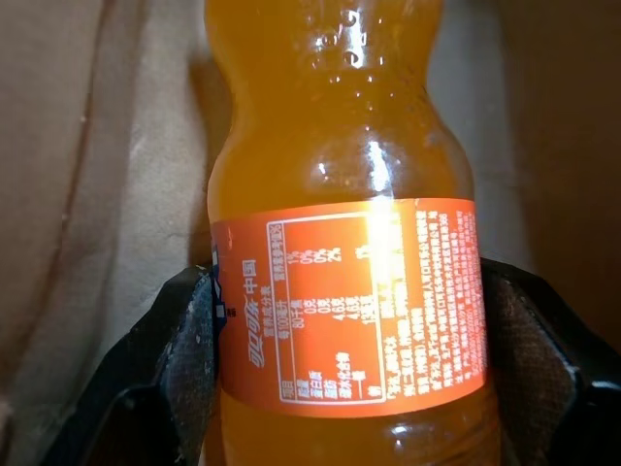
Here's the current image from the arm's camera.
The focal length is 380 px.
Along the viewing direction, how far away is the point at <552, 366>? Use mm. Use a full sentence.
From the lens, the point at <552, 366> is about 63 millimeters away.

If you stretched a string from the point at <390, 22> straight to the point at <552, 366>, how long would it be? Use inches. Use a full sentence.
Going straight from the point at <390, 22> to the point at <552, 366> covers 2.8 inches.

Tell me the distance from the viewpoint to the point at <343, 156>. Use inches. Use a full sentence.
The point at <343, 156> has a depth from the camera of 2.9 inches.

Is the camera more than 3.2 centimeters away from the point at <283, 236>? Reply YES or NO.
YES

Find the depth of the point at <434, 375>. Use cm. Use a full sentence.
In this image, the depth of the point at <434, 375> is roughly 6.6 centimeters.

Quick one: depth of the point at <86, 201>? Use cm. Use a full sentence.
The distance between the lens and the point at <86, 201> is 9.0 centimeters.

